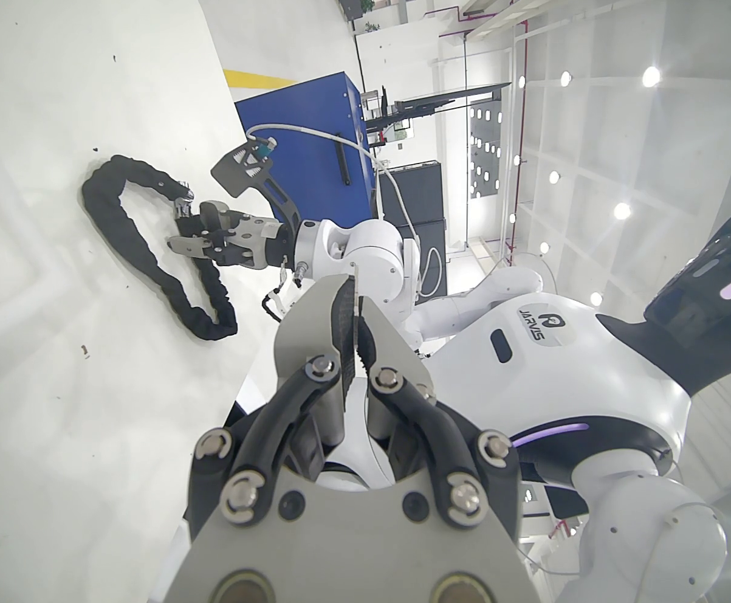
Q1. Depth ordering question: the key @ (356,319) in front of the spot at pixel (74,509) relative to the camera? Answer in JSON.
A1. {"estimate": true}

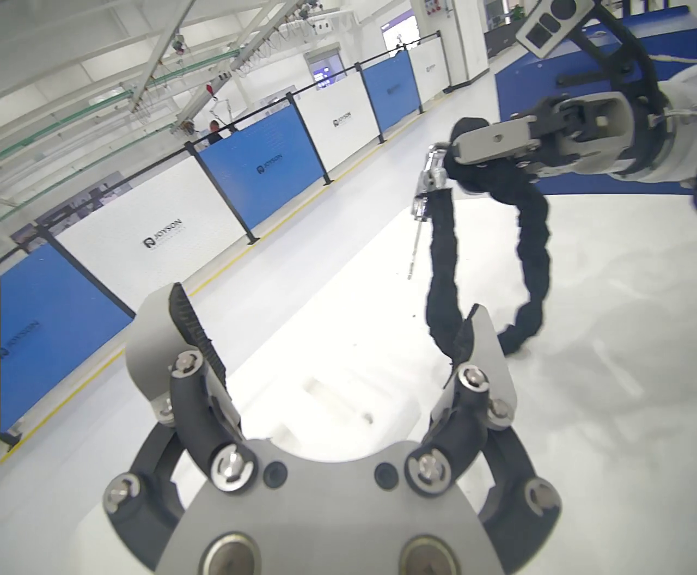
Q2. Depth ordering question: the spot at pixel (448,10) in front of the spot at pixel (60,384) relative to the camera? Answer in JSON.
A2. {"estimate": false}

